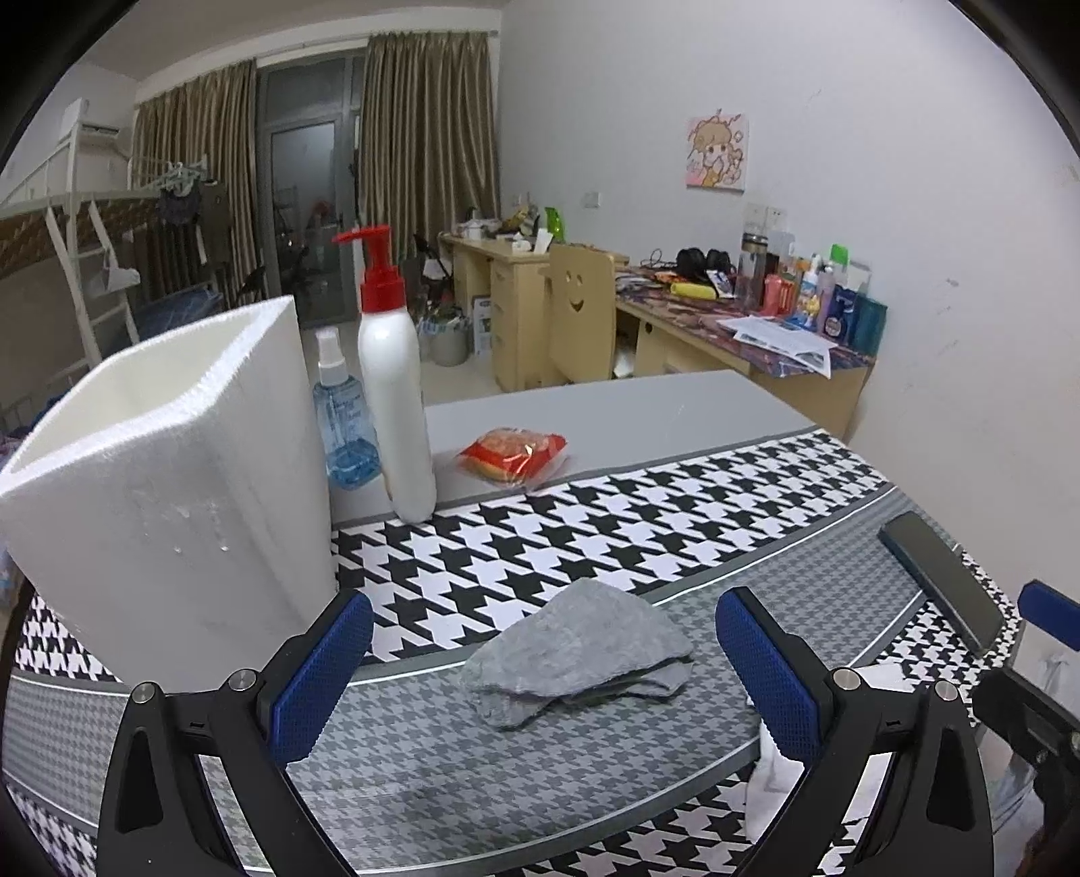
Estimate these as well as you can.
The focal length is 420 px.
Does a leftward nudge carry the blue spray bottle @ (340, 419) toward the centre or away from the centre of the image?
away from the centre
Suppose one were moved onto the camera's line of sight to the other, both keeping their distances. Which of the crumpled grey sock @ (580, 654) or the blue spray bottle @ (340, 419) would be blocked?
the blue spray bottle
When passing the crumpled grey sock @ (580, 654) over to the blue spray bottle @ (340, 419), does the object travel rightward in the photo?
no
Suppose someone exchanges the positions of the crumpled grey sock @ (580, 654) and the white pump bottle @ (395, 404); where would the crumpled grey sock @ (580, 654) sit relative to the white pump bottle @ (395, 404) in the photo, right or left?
left
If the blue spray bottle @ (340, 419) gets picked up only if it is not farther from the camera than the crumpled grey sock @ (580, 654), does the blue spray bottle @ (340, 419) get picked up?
no
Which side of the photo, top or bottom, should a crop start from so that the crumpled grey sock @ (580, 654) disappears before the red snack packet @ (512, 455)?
bottom
